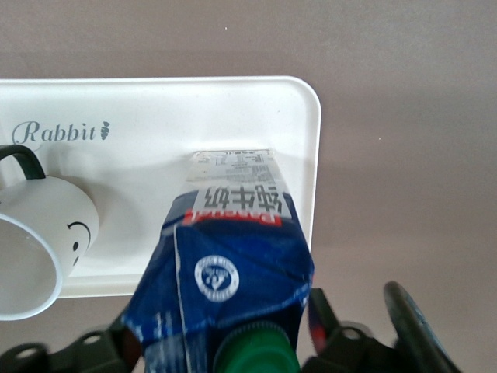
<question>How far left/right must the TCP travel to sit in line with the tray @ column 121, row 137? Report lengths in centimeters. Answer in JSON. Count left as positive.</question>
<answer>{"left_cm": 10.5}</answer>
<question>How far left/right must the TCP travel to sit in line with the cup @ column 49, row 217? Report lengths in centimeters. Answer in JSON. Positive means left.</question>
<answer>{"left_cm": 14.2}</answer>
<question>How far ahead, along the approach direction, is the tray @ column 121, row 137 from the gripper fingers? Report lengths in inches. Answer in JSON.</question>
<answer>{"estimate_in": 4.8}</answer>
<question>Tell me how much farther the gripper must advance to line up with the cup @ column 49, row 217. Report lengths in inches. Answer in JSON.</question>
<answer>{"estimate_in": 2.7}</answer>
